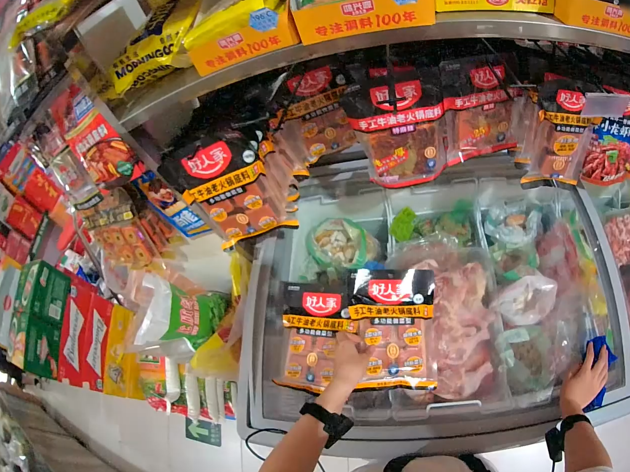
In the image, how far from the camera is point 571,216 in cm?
68.8

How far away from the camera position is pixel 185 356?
1.031 meters

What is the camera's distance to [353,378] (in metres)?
0.469

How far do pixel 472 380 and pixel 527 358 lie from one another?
206 mm

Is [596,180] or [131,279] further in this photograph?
[131,279]

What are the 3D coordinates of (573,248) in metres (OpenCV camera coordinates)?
(0.737, 0.033, 0.656)

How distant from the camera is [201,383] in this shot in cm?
117.5

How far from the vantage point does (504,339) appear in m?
0.625

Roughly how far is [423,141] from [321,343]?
0.458 m

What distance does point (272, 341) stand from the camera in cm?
75.0

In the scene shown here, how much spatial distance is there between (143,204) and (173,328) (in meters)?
0.393

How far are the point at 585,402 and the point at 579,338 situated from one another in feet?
1.006

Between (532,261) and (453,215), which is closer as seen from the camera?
(532,261)

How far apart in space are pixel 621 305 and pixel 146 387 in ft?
5.330

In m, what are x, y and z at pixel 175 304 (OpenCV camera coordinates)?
(-0.451, 0.208, 0.893)

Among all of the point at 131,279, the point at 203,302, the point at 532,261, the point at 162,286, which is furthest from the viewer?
the point at 131,279

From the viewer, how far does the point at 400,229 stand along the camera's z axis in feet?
3.119

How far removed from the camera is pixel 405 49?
0.433 m

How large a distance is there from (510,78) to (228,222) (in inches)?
24.42

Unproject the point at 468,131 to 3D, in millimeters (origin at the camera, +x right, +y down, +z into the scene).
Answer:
(284, -203, 507)

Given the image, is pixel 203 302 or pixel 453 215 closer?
pixel 453 215

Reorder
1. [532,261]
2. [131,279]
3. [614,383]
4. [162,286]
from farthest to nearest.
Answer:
[131,279], [162,286], [532,261], [614,383]

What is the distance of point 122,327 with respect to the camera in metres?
1.083
